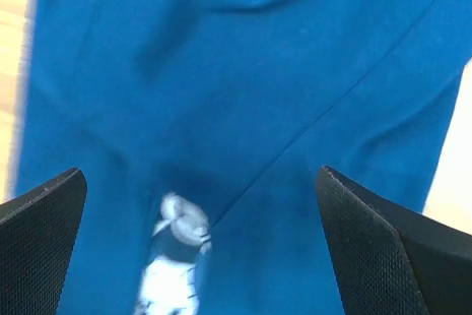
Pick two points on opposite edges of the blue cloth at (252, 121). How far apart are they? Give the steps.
True size ≈ 22.9 cm
Edge pixels: (23, 121), (449, 121)
Apparent size = 449 - 23 = 426 px
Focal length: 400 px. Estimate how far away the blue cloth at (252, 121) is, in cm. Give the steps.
Depth = focal length * true size / apparent size = 400 * 22.9 / 426 = 21.5 cm
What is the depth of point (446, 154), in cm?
19.0
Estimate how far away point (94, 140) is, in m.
0.227
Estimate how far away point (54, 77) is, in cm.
23.1
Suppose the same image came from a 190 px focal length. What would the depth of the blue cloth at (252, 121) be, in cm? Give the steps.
Depth = focal length * true size / apparent size = 190 * 22.9 / 426 = 10.2 cm
